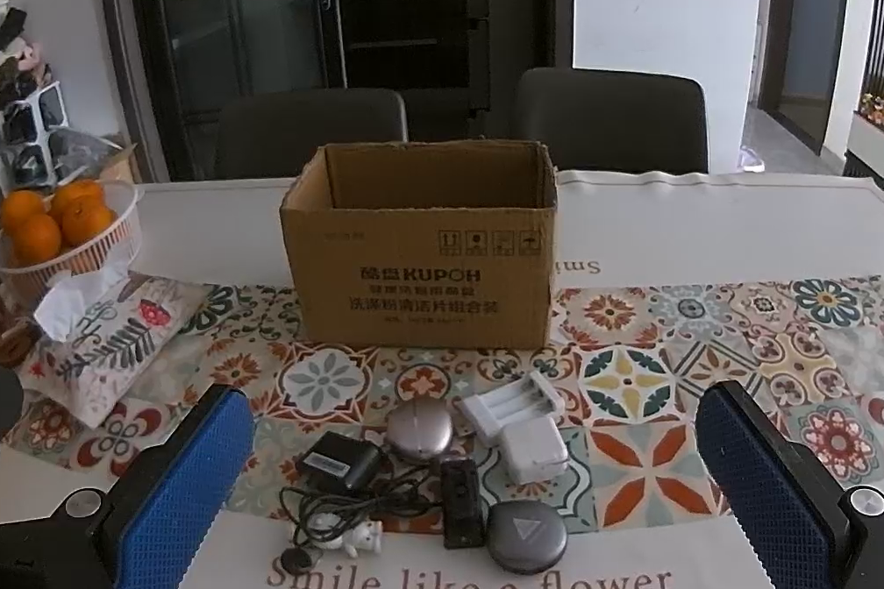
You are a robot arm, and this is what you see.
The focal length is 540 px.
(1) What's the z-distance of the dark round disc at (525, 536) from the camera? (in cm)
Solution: 31.0
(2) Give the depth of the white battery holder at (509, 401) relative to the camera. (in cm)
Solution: 43.8
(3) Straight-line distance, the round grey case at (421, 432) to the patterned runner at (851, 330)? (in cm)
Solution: 46.9
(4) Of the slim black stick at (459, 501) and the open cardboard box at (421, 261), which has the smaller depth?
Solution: slim black stick
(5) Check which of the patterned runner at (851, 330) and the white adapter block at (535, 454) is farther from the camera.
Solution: patterned runner
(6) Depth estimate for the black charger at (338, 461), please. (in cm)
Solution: 35.9
